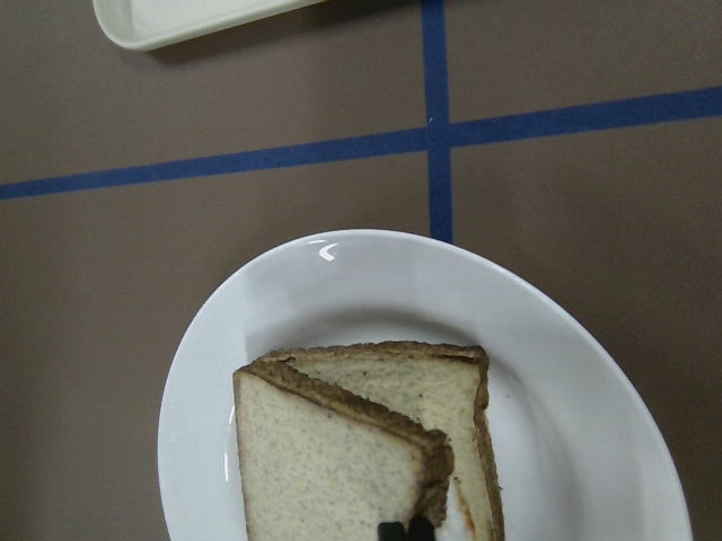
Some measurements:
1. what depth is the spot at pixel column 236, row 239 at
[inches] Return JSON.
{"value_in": 10.6}
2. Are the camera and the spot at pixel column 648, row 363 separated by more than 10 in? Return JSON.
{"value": false}
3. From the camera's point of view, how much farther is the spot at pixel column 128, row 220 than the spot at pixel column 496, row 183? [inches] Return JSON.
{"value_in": 3.5}
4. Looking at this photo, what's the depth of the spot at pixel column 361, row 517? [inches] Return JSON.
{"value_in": 6.3}
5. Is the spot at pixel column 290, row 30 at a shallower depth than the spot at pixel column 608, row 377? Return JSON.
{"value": false}
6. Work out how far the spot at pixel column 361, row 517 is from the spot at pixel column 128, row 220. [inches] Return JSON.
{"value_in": 8.7}
